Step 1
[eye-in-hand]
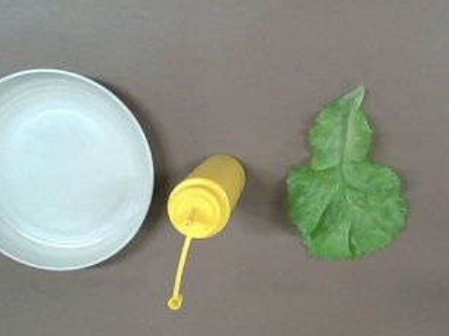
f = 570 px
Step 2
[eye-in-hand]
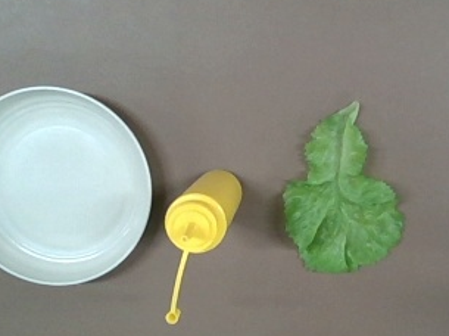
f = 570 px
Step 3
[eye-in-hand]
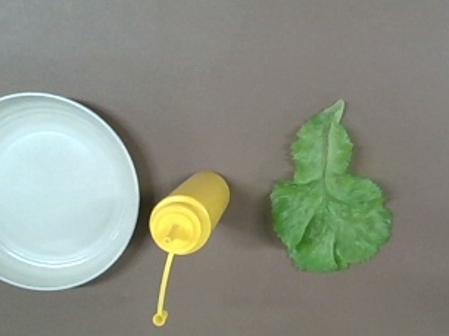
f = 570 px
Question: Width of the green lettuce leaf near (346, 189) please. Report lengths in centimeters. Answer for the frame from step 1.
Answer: Edge to edge, the green lettuce leaf near (346, 189) spans 10 cm.

